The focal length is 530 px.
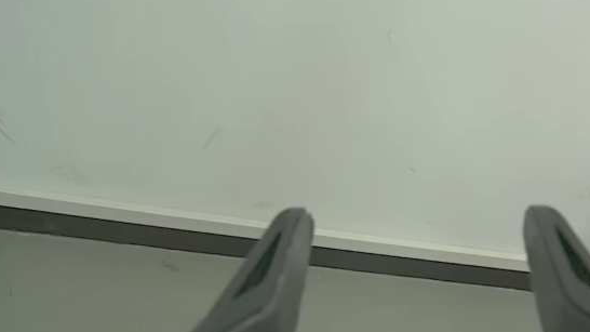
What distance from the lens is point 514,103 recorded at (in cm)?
67.2

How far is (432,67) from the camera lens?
0.66 m

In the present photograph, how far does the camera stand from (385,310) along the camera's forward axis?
2.532 feet

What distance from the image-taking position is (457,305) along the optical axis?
795mm

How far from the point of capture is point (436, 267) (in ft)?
2.70

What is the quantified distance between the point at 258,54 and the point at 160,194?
255mm

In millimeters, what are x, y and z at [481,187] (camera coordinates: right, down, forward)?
(275, 31, 745)

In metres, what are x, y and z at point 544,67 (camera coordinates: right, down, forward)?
(0.323, -0.131, 0.643)

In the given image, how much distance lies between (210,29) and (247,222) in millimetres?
282

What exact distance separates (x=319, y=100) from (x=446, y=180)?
219 millimetres

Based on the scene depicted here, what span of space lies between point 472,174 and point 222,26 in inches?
15.39

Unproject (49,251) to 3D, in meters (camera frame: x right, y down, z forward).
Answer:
(-0.334, 0.119, 0.802)

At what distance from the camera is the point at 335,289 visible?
0.80m

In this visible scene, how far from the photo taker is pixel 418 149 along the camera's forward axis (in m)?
0.72

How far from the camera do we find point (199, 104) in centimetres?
71.5

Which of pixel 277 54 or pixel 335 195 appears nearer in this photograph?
pixel 277 54

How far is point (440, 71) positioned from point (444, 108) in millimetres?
53

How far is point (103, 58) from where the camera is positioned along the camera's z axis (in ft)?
2.28

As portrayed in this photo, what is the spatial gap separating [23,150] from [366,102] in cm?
45.6
